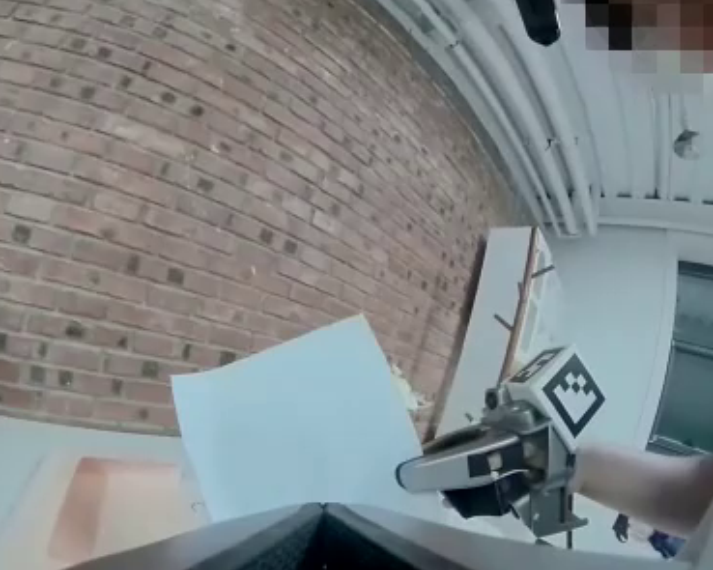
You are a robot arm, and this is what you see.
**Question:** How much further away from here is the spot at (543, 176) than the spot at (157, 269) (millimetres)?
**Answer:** 1505 millimeters

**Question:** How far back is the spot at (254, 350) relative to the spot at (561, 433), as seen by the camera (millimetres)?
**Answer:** 590 millimeters

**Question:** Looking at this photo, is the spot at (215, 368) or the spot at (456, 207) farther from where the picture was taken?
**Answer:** The spot at (456, 207)

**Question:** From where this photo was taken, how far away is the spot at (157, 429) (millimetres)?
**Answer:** 573 millimeters

